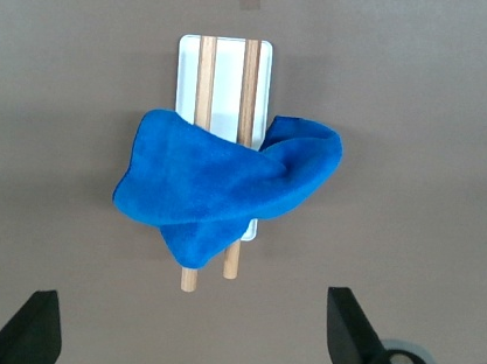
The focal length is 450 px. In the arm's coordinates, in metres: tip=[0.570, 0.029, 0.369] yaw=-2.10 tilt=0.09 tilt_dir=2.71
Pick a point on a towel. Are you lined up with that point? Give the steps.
Towel: at (221, 180)
Going straight down, the gripper lands at: (210, 152)
Offset right in the picture ≈ 0.009 m
Offset up in the picture ≈ -0.024 m
Picture right, in the arm's axes = (cos(yaw), sin(yaw)) = (cos(-2.10), sin(-2.10)) = (-0.505, -0.863)
Picture up, in the arm's axes = (-sin(yaw), cos(yaw)) = (0.863, -0.505)
Move = offset right × picture right + offset up × picture up = 0.009 × (-0.505, -0.863) + (-0.024) × (0.863, -0.505) = (-0.025, 0.004) m
Goal = tip + move = (0.570, 0.029) + (-0.025, 0.004) = (0.545, 0.033) m
Length of the move = √((-0.025)² + 0.004²) = 0.025 m
Lined up (within 0.02 m)? 0.025 ≥ 0.02, so no
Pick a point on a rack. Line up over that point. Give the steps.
Rack: at (223, 69)
Going straight down, the gripper lands at: (210, 152)
Offset right in the picture ≈ 0.013 m
Offset up in the picture ≈ 0.068 m
Picture right, in the arm's axes = (cos(yaw), sin(yaw)) = (cos(-2.10), sin(-2.10)) = (-0.505, -0.863)
Picture up, in the arm's axes = (-sin(yaw), cos(yaw)) = (0.863, -0.505)
Move = offset right × picture right + offset up × picture up = 0.013 × (-0.505, -0.863) + 0.068 × (0.863, -0.505) = (0.052, -0.046) m
Goal = tip + move = (0.570, 0.029) + (0.052, -0.046) = (0.622, -0.017) m
Length of the move = √(0.052² + (-0.046)²) = 0.069 m
Lined up to begin with (within 0.02 m)? 0.069 ≥ 0.02, so no
